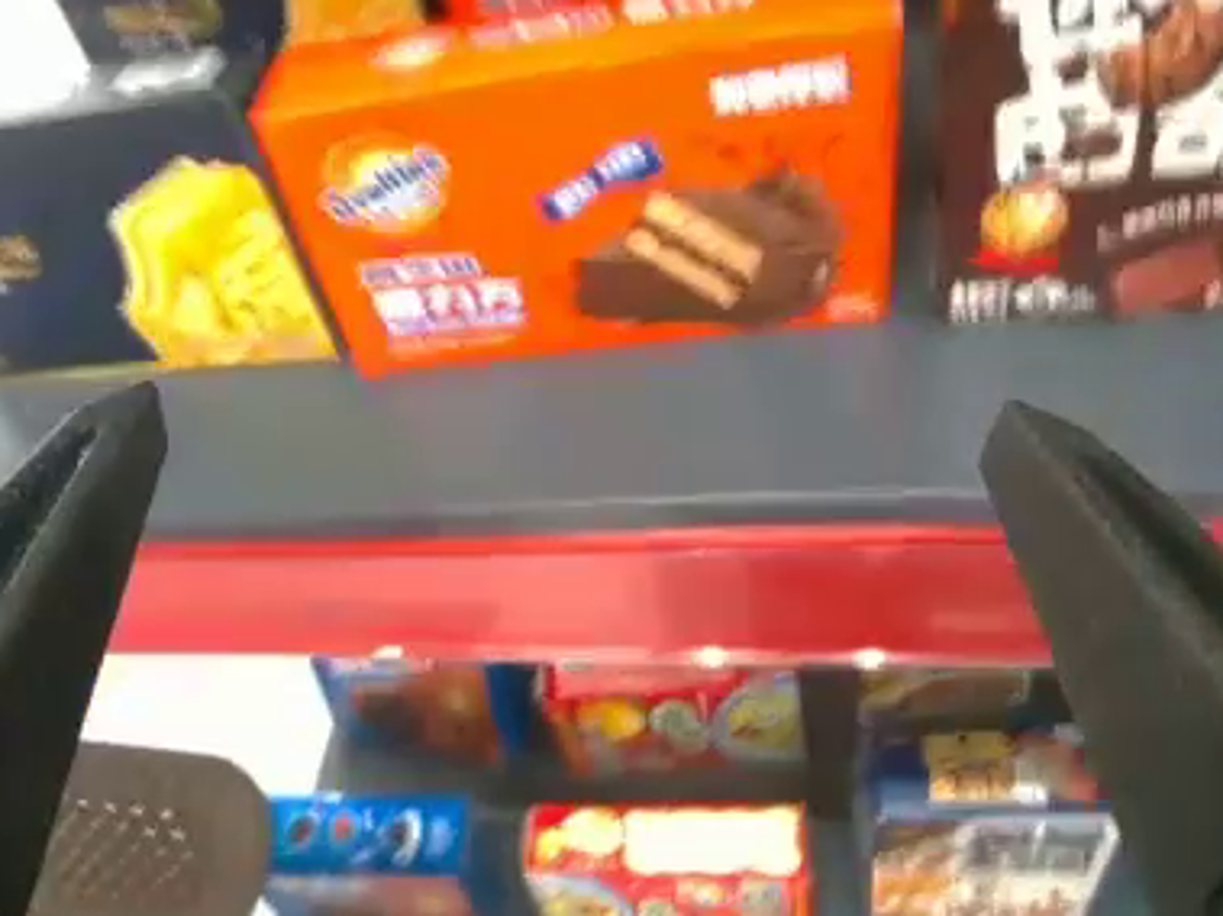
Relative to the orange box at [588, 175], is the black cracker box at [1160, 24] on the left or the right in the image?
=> right
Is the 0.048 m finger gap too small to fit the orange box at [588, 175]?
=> yep
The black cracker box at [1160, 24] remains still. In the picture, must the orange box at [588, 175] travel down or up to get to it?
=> up
